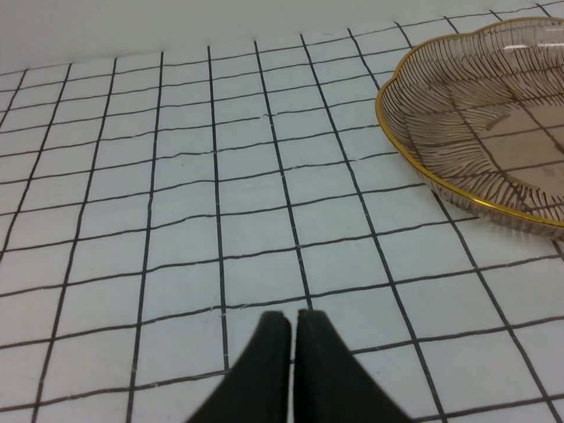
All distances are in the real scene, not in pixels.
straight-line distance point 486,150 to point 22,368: 13.1 inches
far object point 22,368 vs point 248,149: Point 248,149
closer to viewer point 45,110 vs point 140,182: Point 140,182
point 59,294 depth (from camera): 13.0 inches
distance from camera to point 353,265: 12.6 inches
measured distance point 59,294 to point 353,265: 7.2 inches
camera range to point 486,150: 15.2 inches
